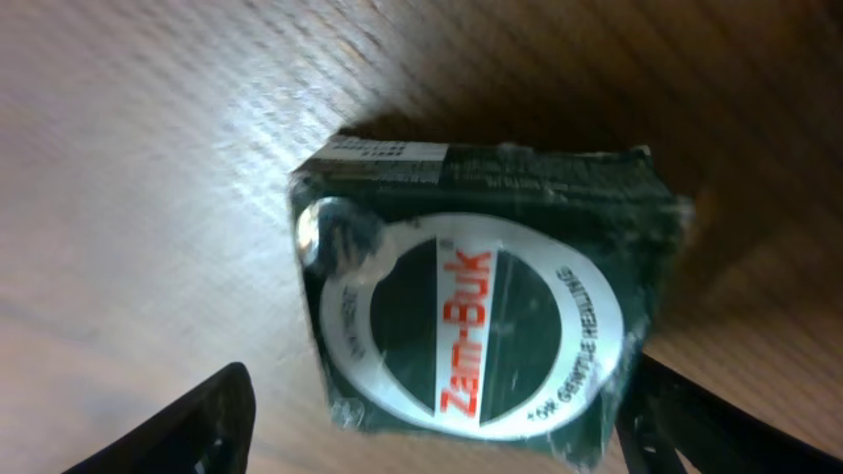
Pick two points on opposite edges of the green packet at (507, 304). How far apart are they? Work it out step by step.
Actual span ~ 5.6 cm
Edge pixels: (306, 296), (655, 310)
Apparent span = sqrt((655 - 306)**2 + (310 - 296)**2) = 349 px
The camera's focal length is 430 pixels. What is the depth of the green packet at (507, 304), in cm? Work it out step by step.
Depth = focal length * actual span / apparent span = 430 * 5.6 / 349 = 6.9 cm
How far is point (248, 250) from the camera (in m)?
0.108
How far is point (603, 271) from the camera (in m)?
0.063
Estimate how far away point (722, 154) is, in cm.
7.8
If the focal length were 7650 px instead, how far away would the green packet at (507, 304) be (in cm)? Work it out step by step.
Depth = focal length * actual span / apparent span = 7650 * 5.6 / 349 = 122.8 cm
